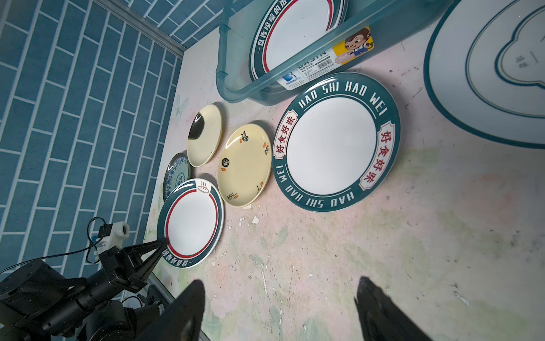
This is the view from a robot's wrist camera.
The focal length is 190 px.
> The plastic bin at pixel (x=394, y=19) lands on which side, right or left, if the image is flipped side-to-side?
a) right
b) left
b
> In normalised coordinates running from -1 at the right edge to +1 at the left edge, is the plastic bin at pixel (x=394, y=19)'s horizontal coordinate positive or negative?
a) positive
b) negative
b
